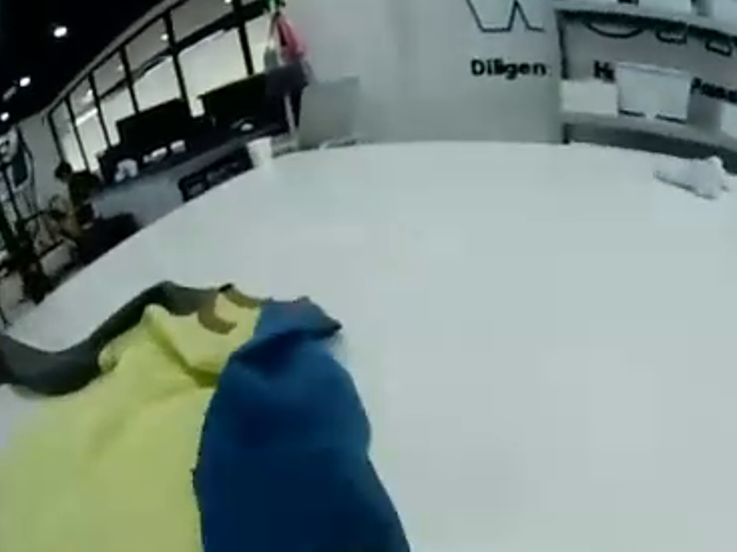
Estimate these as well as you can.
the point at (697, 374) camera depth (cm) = 23.0
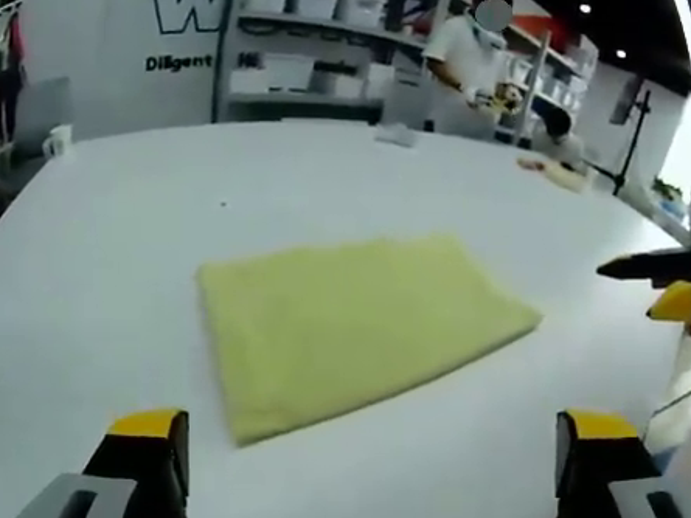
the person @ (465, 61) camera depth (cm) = 131.6
